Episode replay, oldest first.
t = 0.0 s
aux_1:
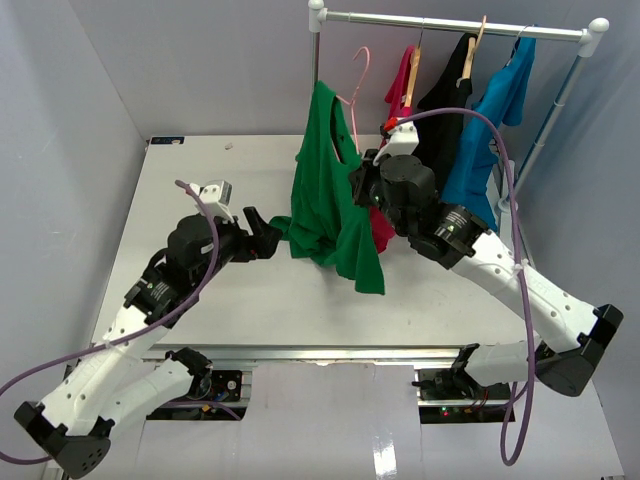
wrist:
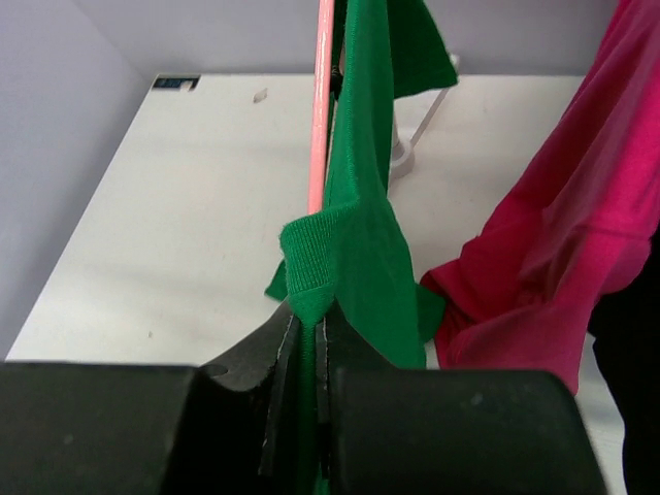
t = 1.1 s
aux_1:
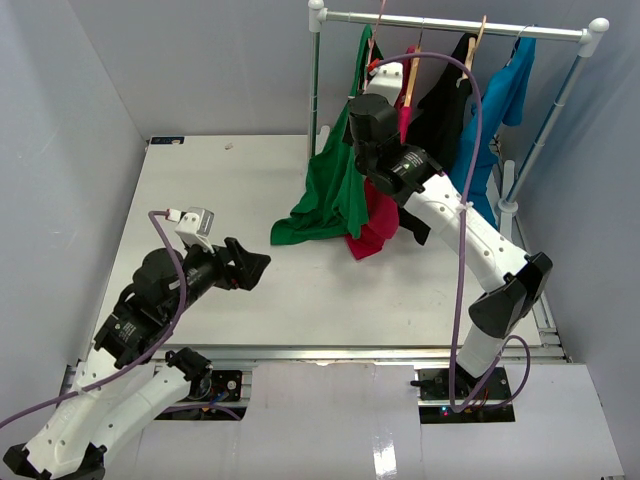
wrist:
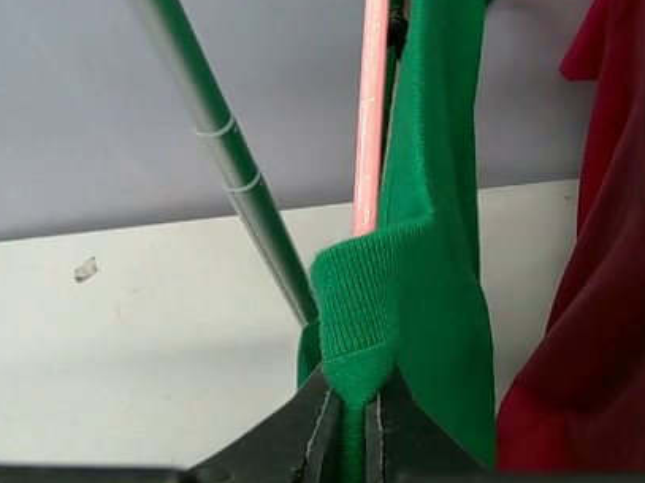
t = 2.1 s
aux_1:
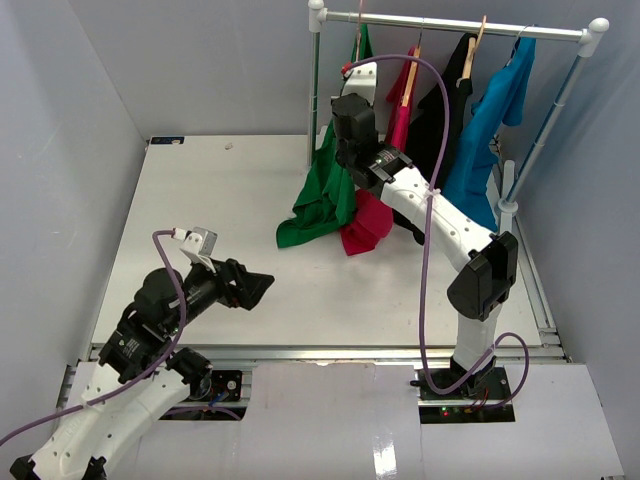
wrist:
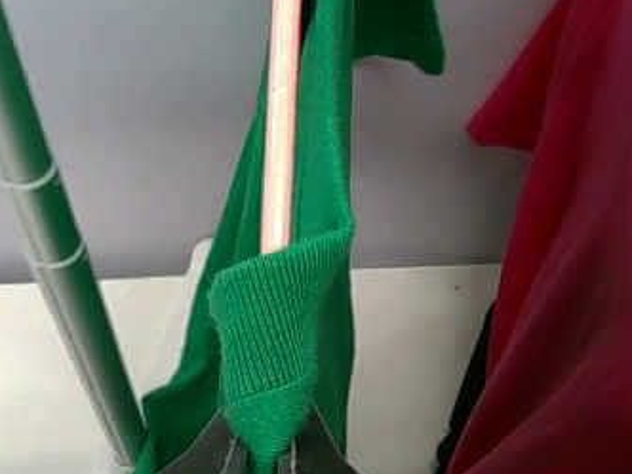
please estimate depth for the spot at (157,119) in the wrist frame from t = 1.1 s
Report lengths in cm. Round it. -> 60 centimeters
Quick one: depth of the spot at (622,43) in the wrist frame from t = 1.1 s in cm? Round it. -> 36 centimeters
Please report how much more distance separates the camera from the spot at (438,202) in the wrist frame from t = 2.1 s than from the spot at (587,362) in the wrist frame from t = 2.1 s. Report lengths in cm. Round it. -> 31 centimeters
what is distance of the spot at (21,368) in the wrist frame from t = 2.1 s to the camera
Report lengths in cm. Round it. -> 54 centimeters
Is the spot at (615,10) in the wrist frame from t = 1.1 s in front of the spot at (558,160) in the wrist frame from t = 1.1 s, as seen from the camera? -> Yep
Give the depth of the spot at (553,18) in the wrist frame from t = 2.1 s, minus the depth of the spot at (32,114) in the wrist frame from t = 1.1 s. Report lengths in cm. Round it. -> -16 centimeters
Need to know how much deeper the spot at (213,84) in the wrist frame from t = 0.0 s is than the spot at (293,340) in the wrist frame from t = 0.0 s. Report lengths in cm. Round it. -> 67 centimeters
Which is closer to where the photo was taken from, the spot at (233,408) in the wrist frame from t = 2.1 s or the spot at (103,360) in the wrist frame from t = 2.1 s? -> The spot at (233,408) in the wrist frame from t = 2.1 s
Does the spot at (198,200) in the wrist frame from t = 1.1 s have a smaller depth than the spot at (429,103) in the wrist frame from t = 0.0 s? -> Nope
